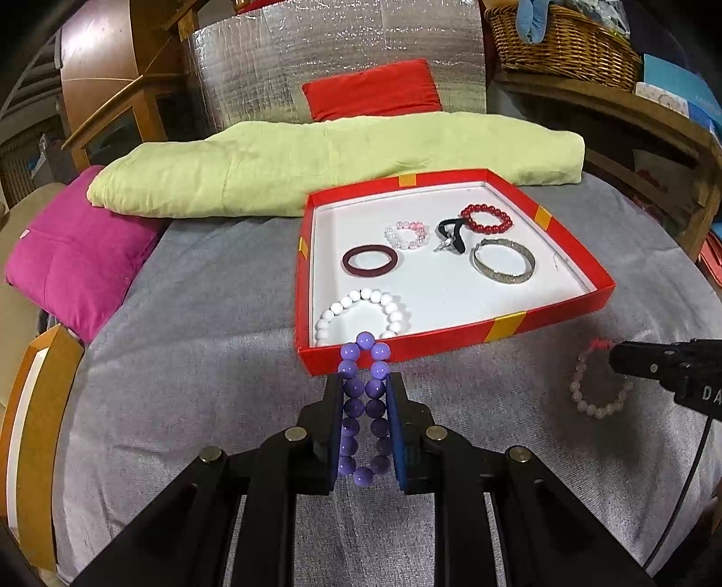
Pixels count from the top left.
depth check: the red tray @ column 451, row 334 vs the spot at pixel column 410, row 75, which is farther
Answer: spot at pixel column 410, row 75
Which of the two, the spot at pixel column 204, row 321 or the spot at pixel column 199, row 471, is further from the camera?
Answer: spot at pixel column 204, row 321
Let me know the depth of the spot at pixel column 543, row 267. I need it in centimeters. Digits only.
Answer: 22.4
how much further is the spot at pixel column 316, row 207 than the spot at pixel column 432, row 525 from the cam
I need it in centimeters. Digits only.
Answer: 25.0
How far is the spot at pixel column 182, row 406 from where the picture was taken? I need it in centimeters. Digits only.
Answer: 18.0
